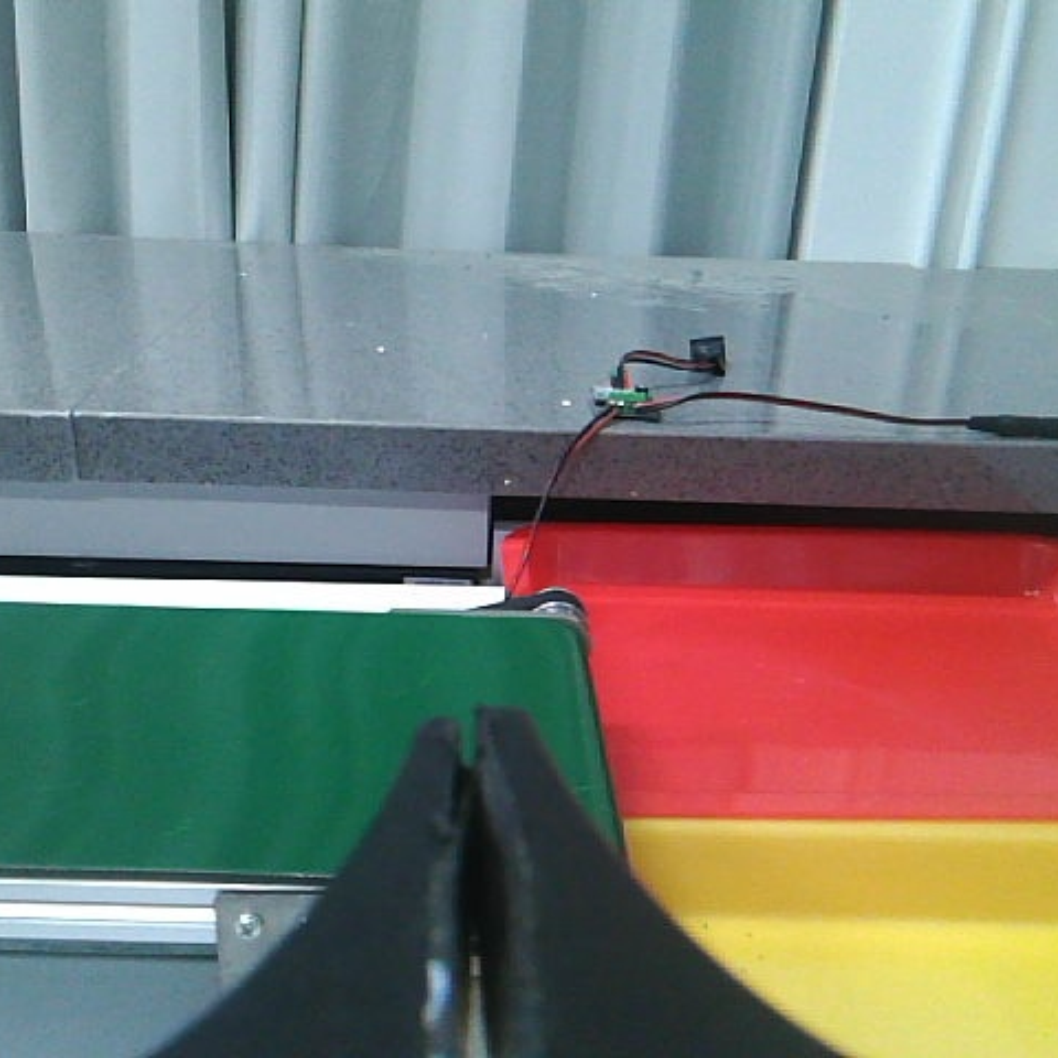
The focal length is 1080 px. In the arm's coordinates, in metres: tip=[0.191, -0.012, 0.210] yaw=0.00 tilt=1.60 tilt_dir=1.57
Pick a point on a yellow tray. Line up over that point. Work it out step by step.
Yellow tray: at (907, 937)
Spot straight below the gripper: below the picture
Gap right in the picture ≈ 0.144 m
Gap up in the picture ≈ 0.198 m
Picture right, in the arm's axes = (cos(yaw), sin(yaw)) = (cos(0.00), sin(0.00)) = (1.000, 0.000)
Picture up, in the arm's axes = (-sin(yaw), cos(yaw)) = (0.000, 1.000)
Move = gap right · picture right + gap up · picture up = 0.144 · (1.000, 0.000) + 0.198 · (0.000, 1.000) = (0.144, 0.198) m
New position = tip + move = (0.191, -0.012) + (0.144, 0.198) = (0.335, 0.186) m
Length of the move = √(0.144² + 0.198²) = 0.245 m
Lined up before the move (within 0.02 m)? 0.245 ≥ 0.02, so no
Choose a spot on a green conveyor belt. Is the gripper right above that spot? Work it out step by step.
Green conveyor belt: at (20, 737)
Spot straight below the gripper: below the picture
Gap right in the picture ≈ -0.142 m
Gap up in the picture ≈ 0.199 m
Picture right, in the arm's axes = (cos(yaw), sin(yaw)) = (cos(0.00), sin(0.00)) = (1.000, 0.000)
Picture up, in the arm's axes = (-sin(yaw), cos(yaw)) = (0.000, 1.000)
Move = gap right · picture right + gap up · picture up = -0.142 · (1.000, 0.000) + 0.199 · (0.000, 1.000) = (-0.142, 0.199) m
New position = tip + move = (0.191, -0.012) + (-0.142, 0.199) = (0.049, 0.187) m
Length of the move = √((-0.142)² + 0.199²) = 0.244 m
Lined up (within 0.02 m)? 0.244 ≥ 0.02, so no
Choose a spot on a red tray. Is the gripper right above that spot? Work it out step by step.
Red tray: at (810, 673)
Spot straight below the gripper: below the picture
Gap right in the picture ≈ 0.163 m
Gap up in the picture ≈ 0.369 m
Picture right, in the arm's axes = (cos(yaw), sin(yaw)) = (cos(0.00), sin(0.00)) = (1.000, 0.000)
Picture up, in the arm's axes = (-sin(yaw), cos(yaw)) = (0.000, 1.000)
Move = gap right · picture right + gap up · picture up = 0.163 · (1.000, 0.000) + 0.369 · (0.000, 1.000) = (0.163, 0.369) m
New position = tip + move = (0.191, -0.012) + (0.163, 0.369) = (0.354, 0.357) m
Length of the move = √(0.163² + 0.369²) = 0.403 m
Lined up (within 0.02 m)? 0.403 ≥ 0.02, so no
